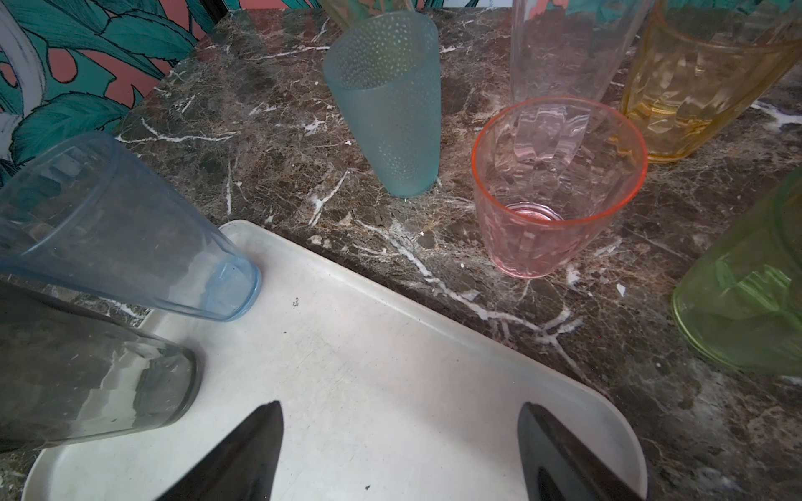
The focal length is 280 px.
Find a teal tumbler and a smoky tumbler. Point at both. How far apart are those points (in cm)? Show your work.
Teal tumbler: pixel (387, 109), depth ≈ 18.1 cm
Smoky tumbler: pixel (87, 368), depth ≈ 16.5 cm
Gap in the image plane ≈ 23.1 cm
Depth gap = 18.1 - 16.5 = 1.6 cm
Distance = sqrt(gap in the image plane^2 + depth gap^2) = sqrt(23.1^2 + 1.6^2) = 23.2 cm
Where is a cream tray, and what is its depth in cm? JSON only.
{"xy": [347, 338], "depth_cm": 22.5}
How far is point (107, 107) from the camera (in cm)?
51.4
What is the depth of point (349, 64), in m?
0.201
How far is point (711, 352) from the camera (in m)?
0.165
